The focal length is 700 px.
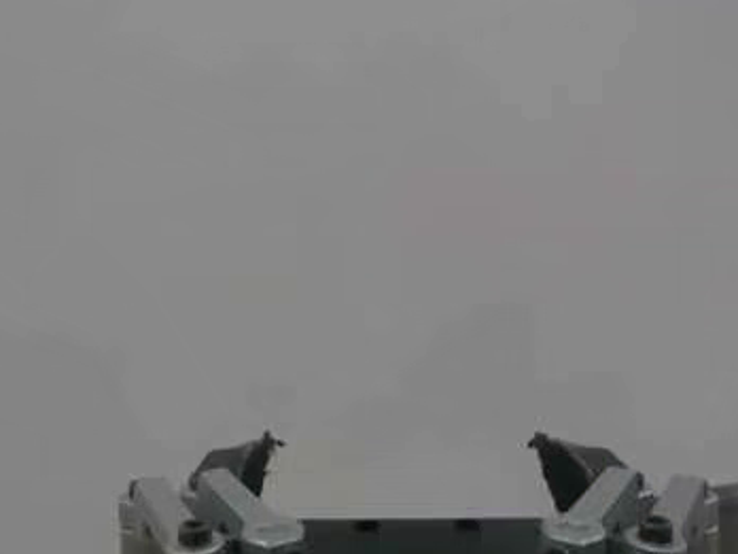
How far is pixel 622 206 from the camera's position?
2.187 feet

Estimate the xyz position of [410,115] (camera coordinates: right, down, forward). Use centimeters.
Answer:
(4.0, -15.5, 67.6)

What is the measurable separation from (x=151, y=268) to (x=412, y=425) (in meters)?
0.295

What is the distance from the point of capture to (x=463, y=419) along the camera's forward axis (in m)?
0.664

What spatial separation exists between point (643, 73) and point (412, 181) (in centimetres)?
24.5

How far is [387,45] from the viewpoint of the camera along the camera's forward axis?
67.6 cm

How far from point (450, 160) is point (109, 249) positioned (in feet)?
1.125

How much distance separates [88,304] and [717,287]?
0.607m

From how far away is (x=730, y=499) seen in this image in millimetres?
468

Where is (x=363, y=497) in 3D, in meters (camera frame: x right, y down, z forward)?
(-0.005, 0.211, 0.665)

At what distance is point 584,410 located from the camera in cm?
65.7

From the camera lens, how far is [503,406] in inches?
26.07

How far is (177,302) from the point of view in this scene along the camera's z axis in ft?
2.225

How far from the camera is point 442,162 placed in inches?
26.54

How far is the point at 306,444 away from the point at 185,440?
0.118 m

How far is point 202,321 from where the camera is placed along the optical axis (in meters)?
0.677

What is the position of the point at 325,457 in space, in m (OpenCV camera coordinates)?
(-0.042, 0.173, 0.668)

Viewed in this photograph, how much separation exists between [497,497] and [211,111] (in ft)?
1.514
